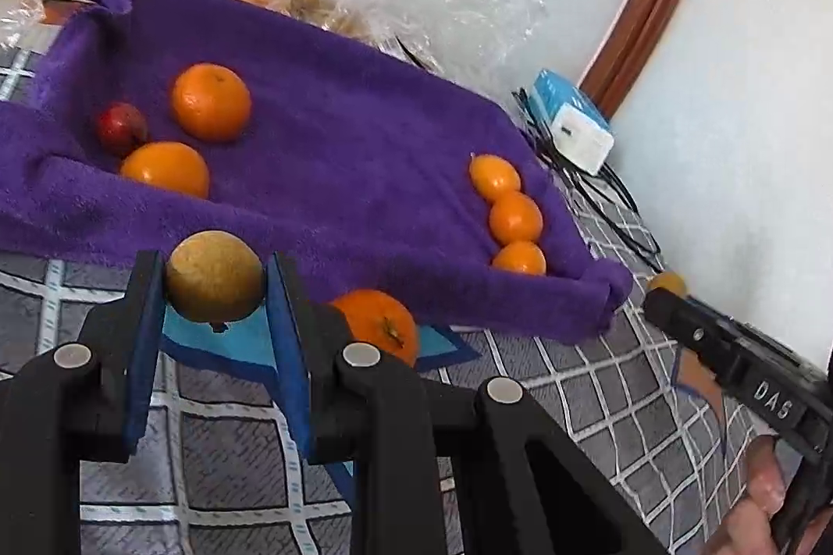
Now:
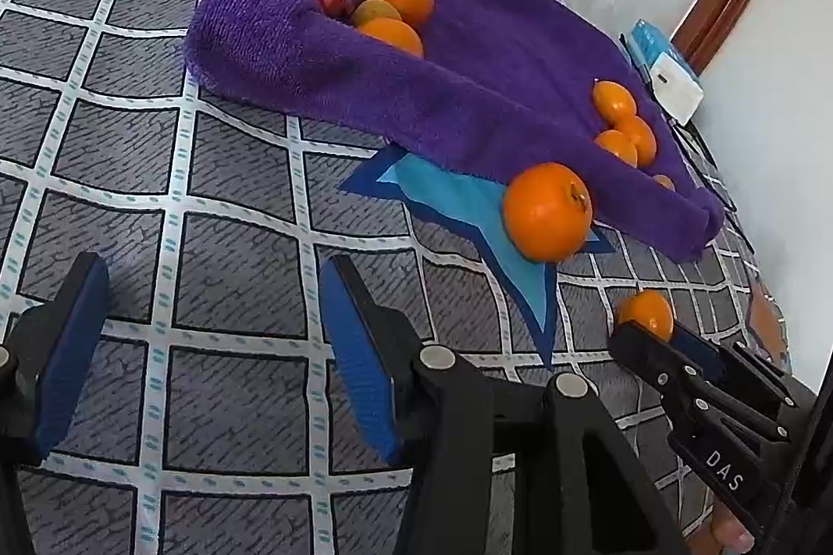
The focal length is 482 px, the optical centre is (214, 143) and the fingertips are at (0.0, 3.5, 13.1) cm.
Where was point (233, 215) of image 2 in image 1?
out of view
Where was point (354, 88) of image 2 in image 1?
[116, 229]
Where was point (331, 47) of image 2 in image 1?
[71, 195]
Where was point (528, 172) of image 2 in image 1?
[335, 303]
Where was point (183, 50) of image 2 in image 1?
out of view
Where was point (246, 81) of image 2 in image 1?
out of view
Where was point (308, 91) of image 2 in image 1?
[70, 235]
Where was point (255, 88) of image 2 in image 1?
[11, 235]
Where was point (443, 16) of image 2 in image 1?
[285, 109]
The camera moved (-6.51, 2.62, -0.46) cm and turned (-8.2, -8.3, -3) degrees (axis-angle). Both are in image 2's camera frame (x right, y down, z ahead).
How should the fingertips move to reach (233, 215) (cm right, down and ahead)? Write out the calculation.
Match in image 1: out of view, so can't triangulate
Estimated depth ~ 14.1 cm
Right of the camera = (x - centre x) * depth / focal length = (233 - 214) * 14.1 / 482 = 0.6 cm
Down from the camera = (y - centre y) * depth / focal length = (215 - 143) * 14.1 / 482 = 2.1 cm
From the fingertips = (right, down, depth) - fingertips = (0.6, 2.1, 14.1) - (0.0, 3.5, 13.1) = (0.6, -1.4, 1.0) cm
Between the fingers? maybe
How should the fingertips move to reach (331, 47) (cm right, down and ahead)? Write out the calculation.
Match in image 1: (71, 195)
Lens distortion: small
Without the rotation = (71, 195) rotated by (8.2, 8.3, 3) degrees = (144, 120)
Parallax in x = 144 - 331 = -187 px
Pixels from centre = 144 - 214 = -70 px
Depth = (focal length * move right - pixels from centre * move ahead) / parallax = (482 * (-6.51) - (-70) * (-0.46)) / (-187) = (-3137.82 - 32.2) / (-187) = -3170.02 / (-187) = 17.0 cm
Right of the camera ~ 4.3 cm
Down from the camera ~ -3.5 cm
From the fingertips = (right, down, depth) - fingertips = (4.3, -3.5, 17.0) - (0.0, 3.5, 13.1) = (4.3, -7.0, 3.9) cm
Between the fingers? no
